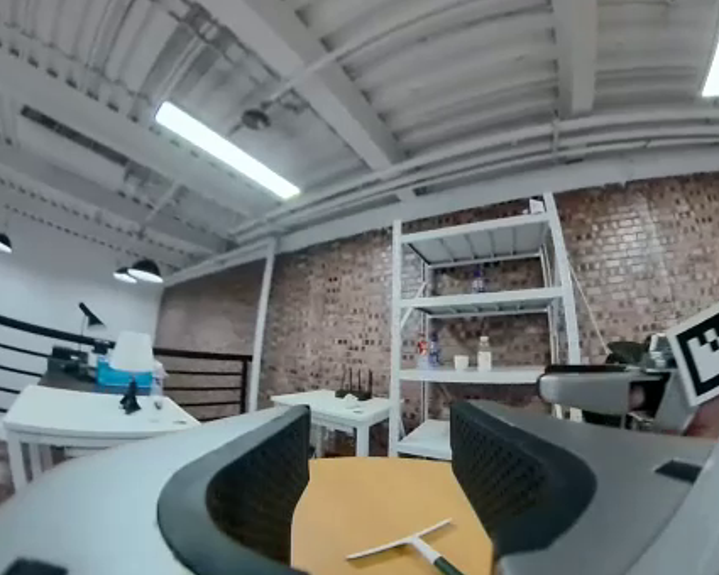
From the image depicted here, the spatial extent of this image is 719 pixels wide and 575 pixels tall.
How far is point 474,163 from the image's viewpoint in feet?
5.917

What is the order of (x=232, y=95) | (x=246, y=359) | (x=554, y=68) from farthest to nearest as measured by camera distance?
(x=246, y=359) > (x=232, y=95) > (x=554, y=68)

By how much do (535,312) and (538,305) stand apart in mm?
216

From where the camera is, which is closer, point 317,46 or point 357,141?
point 317,46

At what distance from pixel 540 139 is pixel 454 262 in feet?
4.298

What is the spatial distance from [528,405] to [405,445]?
38.18 inches

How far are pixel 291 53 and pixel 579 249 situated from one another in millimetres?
2367

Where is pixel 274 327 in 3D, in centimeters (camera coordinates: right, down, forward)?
(-111.3, 52.2, 330.1)

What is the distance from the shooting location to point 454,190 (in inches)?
89.53

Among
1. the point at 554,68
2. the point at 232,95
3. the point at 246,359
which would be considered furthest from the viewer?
the point at 246,359

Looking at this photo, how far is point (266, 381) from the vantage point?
3178 mm

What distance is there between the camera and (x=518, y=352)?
5.314ft

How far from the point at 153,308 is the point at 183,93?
6117 mm

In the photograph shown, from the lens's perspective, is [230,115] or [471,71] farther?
[230,115]

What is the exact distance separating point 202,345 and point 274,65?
473.1 cm

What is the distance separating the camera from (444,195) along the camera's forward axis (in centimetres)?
232.7

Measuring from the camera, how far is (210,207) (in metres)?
3.428

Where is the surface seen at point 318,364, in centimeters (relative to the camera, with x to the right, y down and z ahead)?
(-44.9, 83.7, 273.0)

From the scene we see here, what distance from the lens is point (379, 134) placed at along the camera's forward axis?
189.4 centimetres

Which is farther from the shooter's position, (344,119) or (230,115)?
(230,115)

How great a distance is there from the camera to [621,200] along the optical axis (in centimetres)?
136.3

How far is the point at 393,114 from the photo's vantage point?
6.209ft

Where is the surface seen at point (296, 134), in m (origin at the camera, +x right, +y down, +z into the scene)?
(-0.618, -1.439, 2.183)
